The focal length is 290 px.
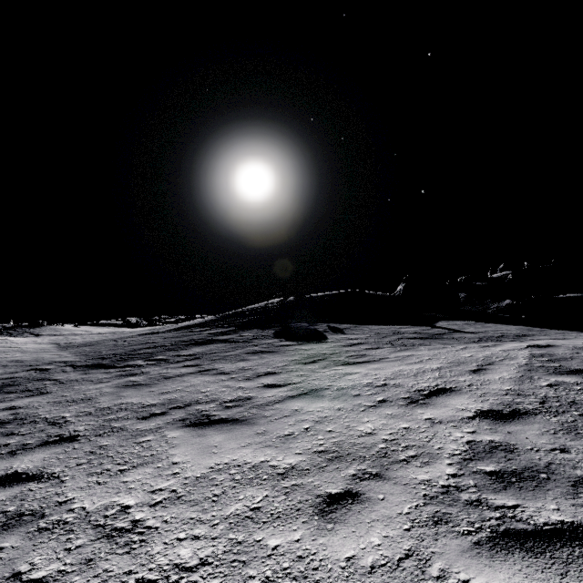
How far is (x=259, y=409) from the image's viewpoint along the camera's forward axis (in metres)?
4.90

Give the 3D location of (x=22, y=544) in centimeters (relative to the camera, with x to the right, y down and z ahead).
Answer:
(-213, 200, 230)

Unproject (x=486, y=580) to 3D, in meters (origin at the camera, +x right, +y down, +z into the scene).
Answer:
(0.99, 1.47, 1.48)

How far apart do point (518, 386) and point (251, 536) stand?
13.6 ft

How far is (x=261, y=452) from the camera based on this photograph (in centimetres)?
335

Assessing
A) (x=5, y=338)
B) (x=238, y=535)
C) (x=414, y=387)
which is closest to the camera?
(x=238, y=535)

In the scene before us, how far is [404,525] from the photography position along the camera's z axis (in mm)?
1970

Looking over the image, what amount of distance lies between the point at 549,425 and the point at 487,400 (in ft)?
2.57

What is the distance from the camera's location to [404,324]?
1428cm

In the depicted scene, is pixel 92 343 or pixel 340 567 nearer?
pixel 340 567

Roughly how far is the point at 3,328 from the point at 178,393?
4169 cm

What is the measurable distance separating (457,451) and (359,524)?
52.3 inches

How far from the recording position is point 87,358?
12.2 meters

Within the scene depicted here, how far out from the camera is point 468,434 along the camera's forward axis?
10.0 ft

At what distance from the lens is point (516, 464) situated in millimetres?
2502

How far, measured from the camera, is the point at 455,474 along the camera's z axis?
8.03 ft

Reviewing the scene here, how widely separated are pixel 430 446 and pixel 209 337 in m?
13.1

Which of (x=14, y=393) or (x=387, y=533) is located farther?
(x=14, y=393)

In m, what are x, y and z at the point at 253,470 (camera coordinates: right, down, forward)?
(-0.38, 1.82, 2.96)

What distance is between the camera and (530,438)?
2861 millimetres

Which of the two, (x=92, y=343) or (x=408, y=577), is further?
(x=92, y=343)

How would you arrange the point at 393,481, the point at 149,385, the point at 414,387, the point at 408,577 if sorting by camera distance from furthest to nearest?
1. the point at 149,385
2. the point at 414,387
3. the point at 393,481
4. the point at 408,577

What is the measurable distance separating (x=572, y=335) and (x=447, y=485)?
10864mm
